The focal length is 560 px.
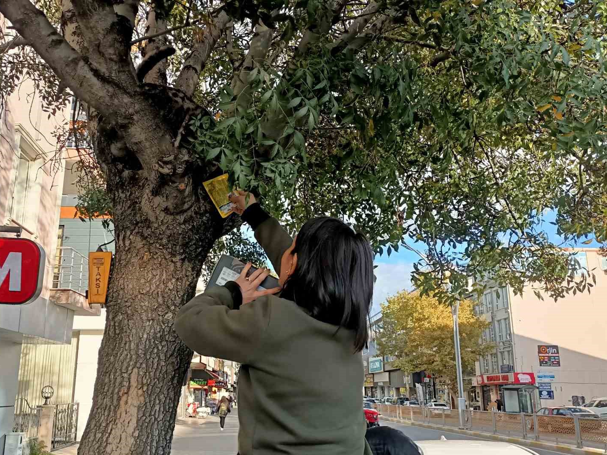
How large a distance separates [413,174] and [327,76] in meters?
2.75

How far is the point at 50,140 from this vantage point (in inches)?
453

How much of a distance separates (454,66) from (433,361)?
4105cm

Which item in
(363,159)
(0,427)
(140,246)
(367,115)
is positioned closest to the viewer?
(140,246)

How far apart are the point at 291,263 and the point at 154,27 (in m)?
3.77

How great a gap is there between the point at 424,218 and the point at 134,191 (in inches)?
123

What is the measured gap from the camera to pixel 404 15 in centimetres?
399

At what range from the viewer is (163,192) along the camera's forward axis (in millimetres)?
3413

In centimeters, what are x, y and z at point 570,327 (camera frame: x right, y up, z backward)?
(2393, -895, -5075)

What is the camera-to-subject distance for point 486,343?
4520 centimetres

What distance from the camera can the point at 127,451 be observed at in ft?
9.96

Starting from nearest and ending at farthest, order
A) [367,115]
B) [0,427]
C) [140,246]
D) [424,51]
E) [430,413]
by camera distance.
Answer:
[140,246]
[367,115]
[424,51]
[0,427]
[430,413]

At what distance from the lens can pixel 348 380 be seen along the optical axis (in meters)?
1.90

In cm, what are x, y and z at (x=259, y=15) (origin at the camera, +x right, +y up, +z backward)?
(-24, 115, -304)

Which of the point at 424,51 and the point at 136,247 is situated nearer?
the point at 136,247

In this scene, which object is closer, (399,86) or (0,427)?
(399,86)

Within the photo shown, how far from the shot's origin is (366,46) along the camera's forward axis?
4.06 m

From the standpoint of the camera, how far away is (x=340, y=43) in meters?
3.88

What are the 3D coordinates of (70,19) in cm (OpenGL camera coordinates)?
(-182, 162, -436)

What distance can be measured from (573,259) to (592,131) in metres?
3.92

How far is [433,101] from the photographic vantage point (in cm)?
429

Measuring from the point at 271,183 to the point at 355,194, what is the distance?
3.23ft

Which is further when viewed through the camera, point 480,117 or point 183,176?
point 480,117
